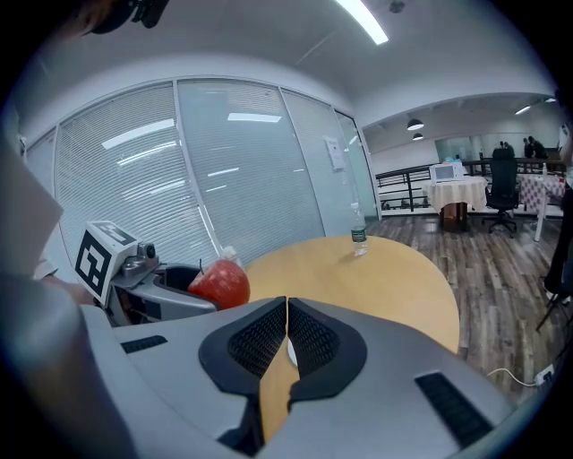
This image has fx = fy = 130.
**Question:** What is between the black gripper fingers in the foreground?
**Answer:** Nothing; they look empty

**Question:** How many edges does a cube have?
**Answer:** A cube has 12 edges.

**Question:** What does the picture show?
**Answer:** A wide-angle view from a gripper shows a round wooden table with a bottle on it, a red apple to the left, and an office-like room with glass partitions and a wood-look floor.

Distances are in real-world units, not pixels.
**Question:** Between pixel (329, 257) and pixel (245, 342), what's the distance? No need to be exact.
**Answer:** around 24 in

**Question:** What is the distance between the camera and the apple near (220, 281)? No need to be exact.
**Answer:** around 5 in

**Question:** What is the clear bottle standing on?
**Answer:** The round wooden table

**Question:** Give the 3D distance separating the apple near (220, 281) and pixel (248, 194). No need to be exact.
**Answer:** around 37 in

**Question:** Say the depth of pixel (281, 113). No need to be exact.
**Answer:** around 44 in

